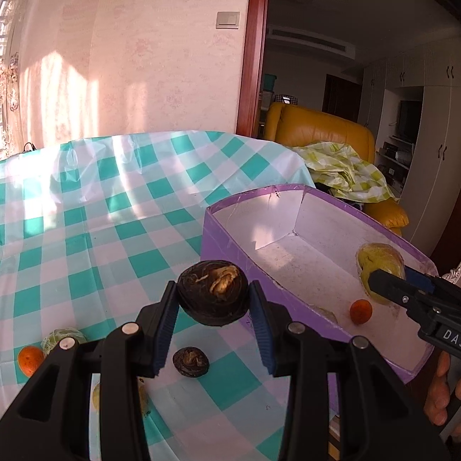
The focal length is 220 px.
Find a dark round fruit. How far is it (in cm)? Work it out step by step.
Location: (212, 289)
Edges: (178, 293), (247, 292)
Size in pixels = √((247 - 178)² + (293 - 292)²) = 69 px
True size ≈ 3.6 cm
Distance = focal length × true size / size in pixels = 220 × 3.6 / 69 = 11.5 cm
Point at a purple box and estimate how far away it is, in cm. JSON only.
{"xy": [295, 239], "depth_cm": 44.1}
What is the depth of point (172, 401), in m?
0.18
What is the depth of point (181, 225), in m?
0.46
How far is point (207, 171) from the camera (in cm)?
56.5
